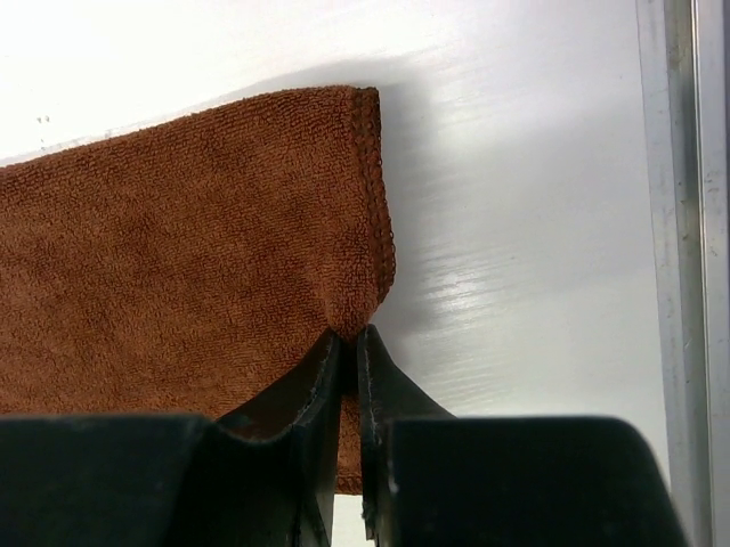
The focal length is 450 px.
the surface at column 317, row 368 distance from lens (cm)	10
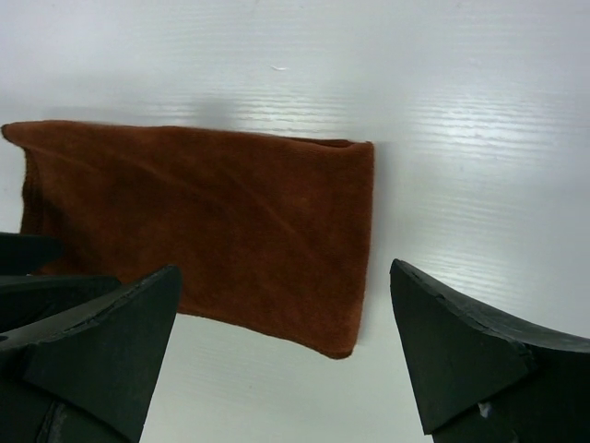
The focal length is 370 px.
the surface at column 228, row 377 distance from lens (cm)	33
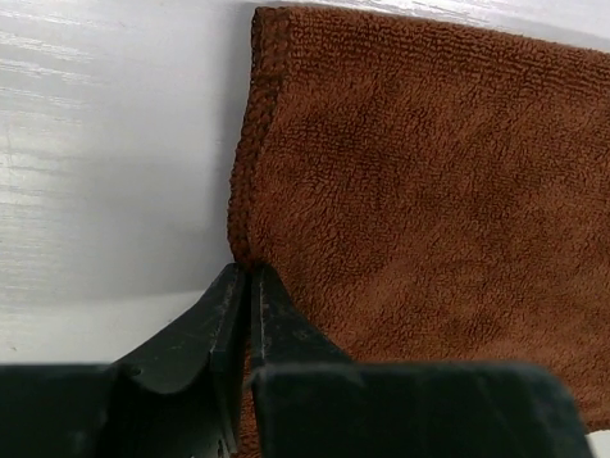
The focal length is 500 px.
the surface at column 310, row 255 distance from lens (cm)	14
